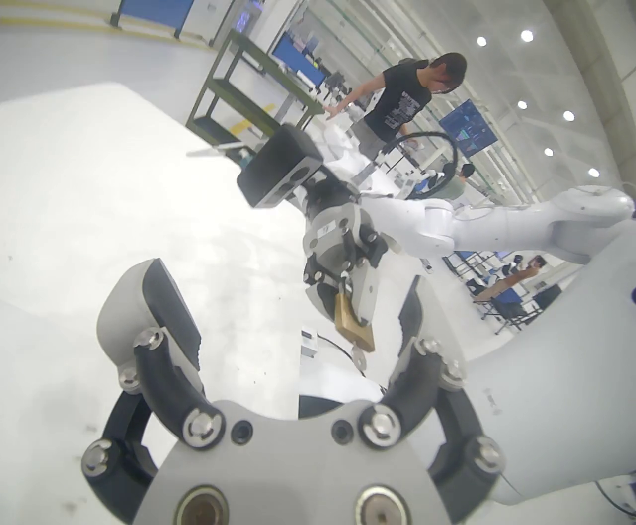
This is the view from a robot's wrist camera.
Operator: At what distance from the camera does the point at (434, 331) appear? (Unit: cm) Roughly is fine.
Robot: about 9 cm
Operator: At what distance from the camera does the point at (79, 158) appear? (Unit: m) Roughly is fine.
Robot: about 0.34 m
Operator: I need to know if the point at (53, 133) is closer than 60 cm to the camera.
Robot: yes
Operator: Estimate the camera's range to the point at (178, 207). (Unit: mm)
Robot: about 420 mm
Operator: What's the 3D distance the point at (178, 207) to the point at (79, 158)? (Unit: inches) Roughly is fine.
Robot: about 6 in
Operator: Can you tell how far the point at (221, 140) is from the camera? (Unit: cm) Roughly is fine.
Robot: about 180 cm
